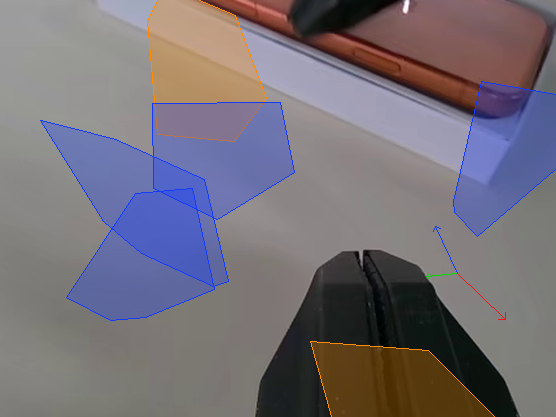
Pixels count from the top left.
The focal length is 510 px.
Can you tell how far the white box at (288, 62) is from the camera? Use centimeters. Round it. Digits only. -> 19
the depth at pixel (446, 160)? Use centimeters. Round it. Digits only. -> 18
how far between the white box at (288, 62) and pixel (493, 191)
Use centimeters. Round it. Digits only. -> 9
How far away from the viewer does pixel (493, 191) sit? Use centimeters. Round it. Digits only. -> 18
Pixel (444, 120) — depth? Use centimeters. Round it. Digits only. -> 17
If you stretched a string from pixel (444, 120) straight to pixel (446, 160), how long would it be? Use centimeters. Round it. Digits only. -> 2
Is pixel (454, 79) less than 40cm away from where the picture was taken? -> yep
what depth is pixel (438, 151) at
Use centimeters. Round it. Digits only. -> 18
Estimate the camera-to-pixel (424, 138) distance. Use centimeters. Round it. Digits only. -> 18
